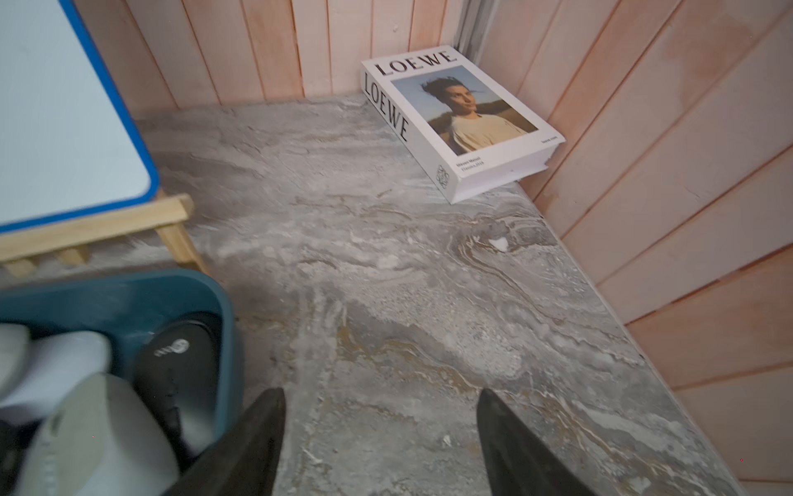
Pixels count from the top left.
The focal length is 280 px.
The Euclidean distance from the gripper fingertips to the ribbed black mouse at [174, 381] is 19.4 cm.
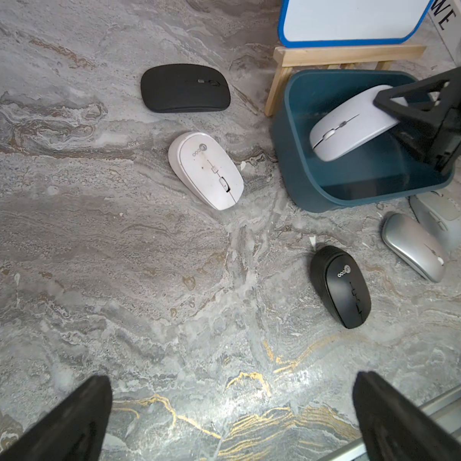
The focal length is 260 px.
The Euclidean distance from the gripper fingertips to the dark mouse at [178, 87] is 30.9 cm.
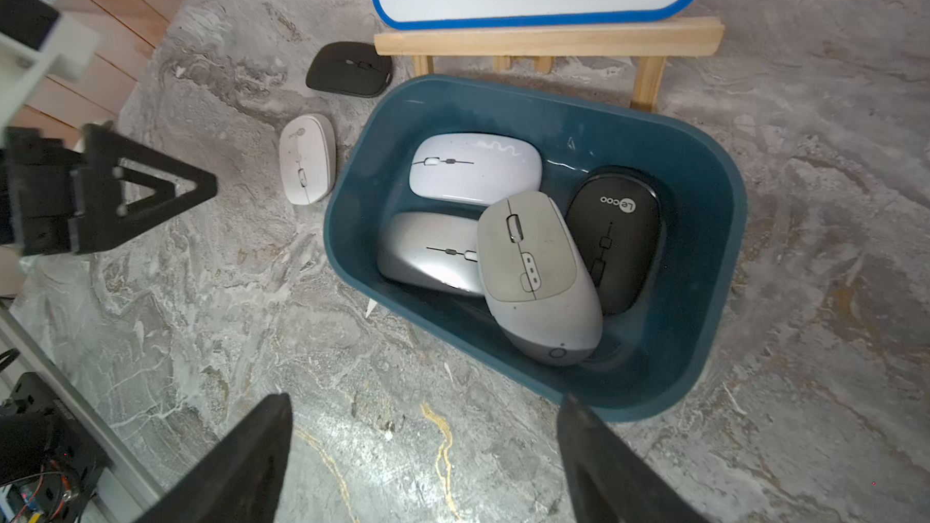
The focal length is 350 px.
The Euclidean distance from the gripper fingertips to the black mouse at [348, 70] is 36.7 cm.
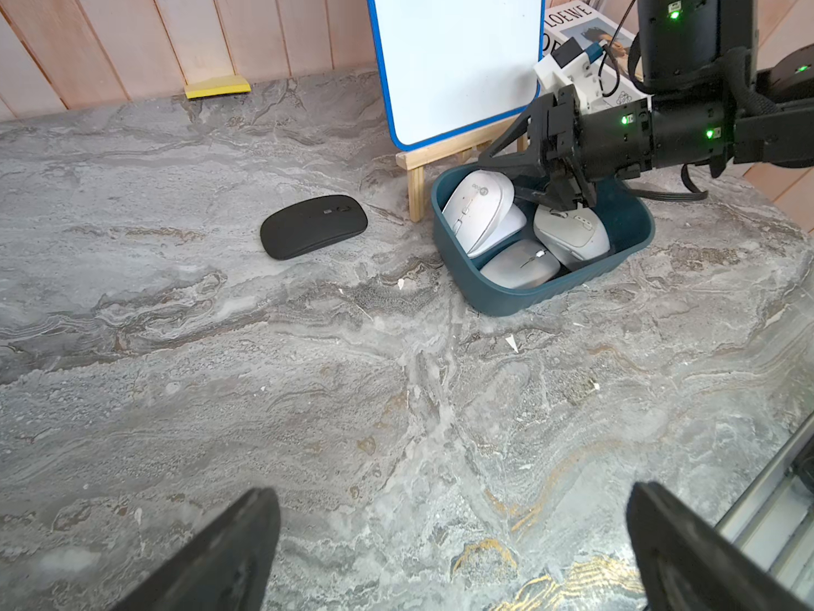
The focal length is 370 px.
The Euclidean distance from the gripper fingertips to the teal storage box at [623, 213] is 42.5 cm.
